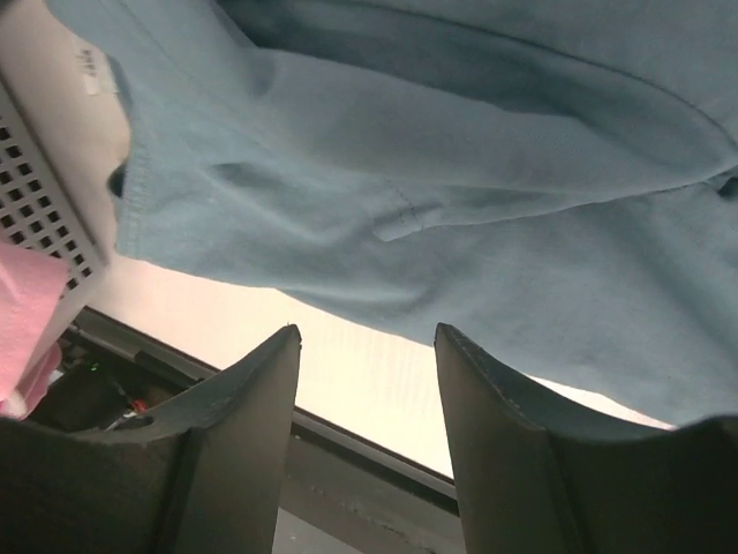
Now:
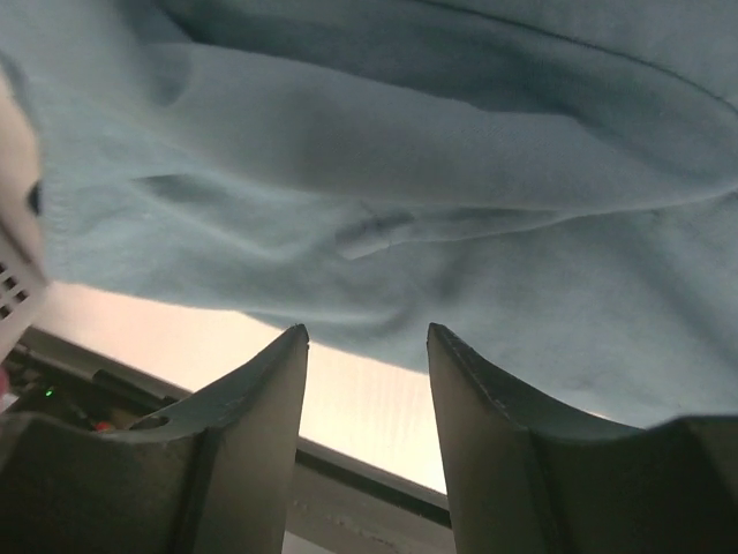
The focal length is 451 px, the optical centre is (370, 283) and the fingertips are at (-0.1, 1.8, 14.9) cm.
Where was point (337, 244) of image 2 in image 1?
[375, 227]
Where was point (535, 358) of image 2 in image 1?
[544, 334]
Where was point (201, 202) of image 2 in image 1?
[260, 188]
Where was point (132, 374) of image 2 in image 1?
[170, 355]
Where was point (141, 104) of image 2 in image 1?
[237, 96]
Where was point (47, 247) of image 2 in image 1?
[123, 224]
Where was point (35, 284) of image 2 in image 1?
[98, 263]
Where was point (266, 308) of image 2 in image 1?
[308, 286]
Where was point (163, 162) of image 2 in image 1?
[233, 151]
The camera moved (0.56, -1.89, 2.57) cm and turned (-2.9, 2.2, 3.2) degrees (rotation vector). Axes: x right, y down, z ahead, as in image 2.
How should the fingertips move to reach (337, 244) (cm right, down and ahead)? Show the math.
Same point in image 1: (375, 227)
Lens distortion: small
With the camera's turn undone = (375, 227) rotated by (2.9, -2.2, -3.2) degrees = (354, 204)
Parallax in y = 204 - 244 = -40 px
Pixels from centre = 204 - 283 = -79 px
Depth = (focal length × move down - pixels from centre × move ahead) / parallax = (451 × (-1.89) - (-79) × 2.57) / (-40) = (-852.39 - (-203.03)) / (-40) = -649.36 / (-40) = 16.2 cm
Right of the camera = (x - centre x) × depth / focal length = (337 - 370) × 16.2 / 451 = -1.2 cm
Down from the camera = (y - centre y) × depth / focal length = (244 - 283) × 16.2 / 451 = -1.4 cm
From the fingertips = (right, down, depth) - fingertips = (-1.2, -1.4, 16.2) - (-0.1, 1.8, 14.9) = (-1.1, -3.2, 1.3) cm
Would closing now pinch that exact spot? no
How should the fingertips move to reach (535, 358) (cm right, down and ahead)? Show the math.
Same point in image 1: (544, 334)
Lens distortion: small
With the camera's turn undone = (544, 334) rotated by (2.9, -2.2, -3.2) degrees = (526, 301)
Parallax in y = 301 - 358 = -57 px
Pixels from centre = 301 - 283 = 18 px
Depth = (focal length × move down - pixels from centre × move ahead) / parallax = (451 × (-1.89) - 18 × 2.57) / (-57) = (-852.39 - 46.26) / (-57) = -898.65 / (-57) = 15.8 cm
Right of the camera = (x - centre x) × depth / focal length = (535 - 370) × 15.8 / 451 = 5.8 cm
Down from the camera = (y - centre y) × depth / focal length = (358 - 283) × 15.8 / 451 = 2.6 cm
From the fingertips = (right, down, depth) - fingertips = (5.8, 2.6, 15.8) - (-0.1, 1.8, 14.9) = (5.9, 0.8, 0.9) cm
Would closing now pinch that exact spot? no
